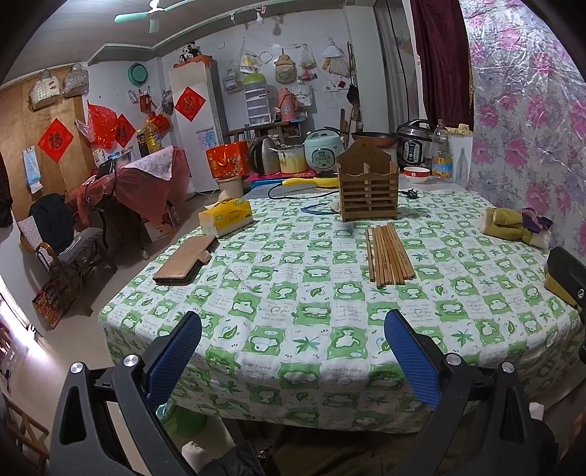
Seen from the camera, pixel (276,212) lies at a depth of 64.7 centimeters.
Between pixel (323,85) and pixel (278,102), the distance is 57.0 centimeters.
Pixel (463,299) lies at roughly 24.9 centimeters from the camera.
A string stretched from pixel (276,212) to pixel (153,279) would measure 38.8 centimeters.
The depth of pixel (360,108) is 203.6 centimeters.
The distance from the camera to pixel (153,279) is 37.4 centimeters.
